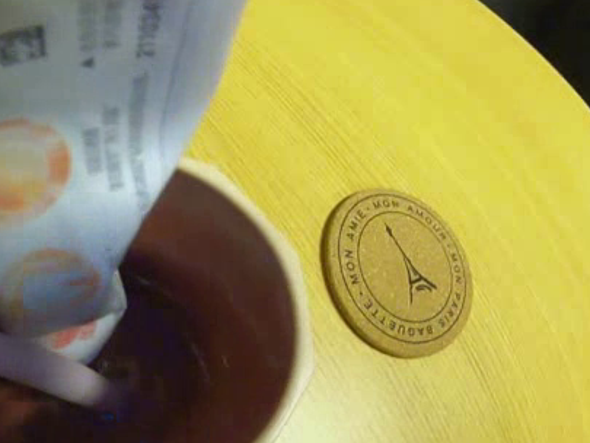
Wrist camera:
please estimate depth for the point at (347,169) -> Around 25.5cm.
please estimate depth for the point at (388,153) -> Around 27.7cm.
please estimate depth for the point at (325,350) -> Around 20.2cm.
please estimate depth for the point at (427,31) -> Around 38.5cm.
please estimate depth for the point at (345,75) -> Around 29.7cm.
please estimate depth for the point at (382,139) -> Around 28.1cm.
